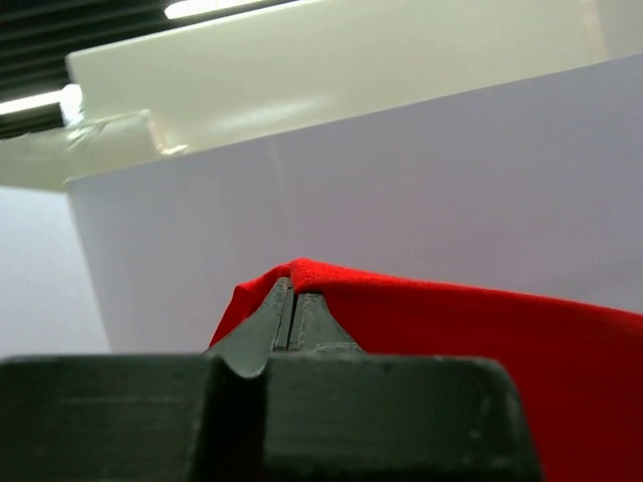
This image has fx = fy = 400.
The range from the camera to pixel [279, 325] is 0.097 meters.
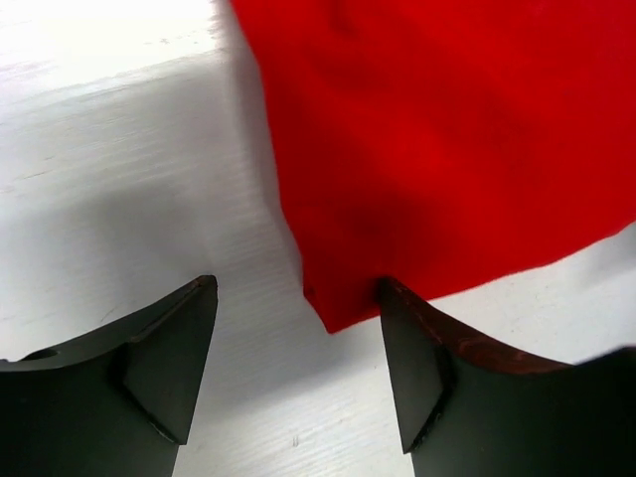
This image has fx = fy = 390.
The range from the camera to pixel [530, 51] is 0.147 meters.
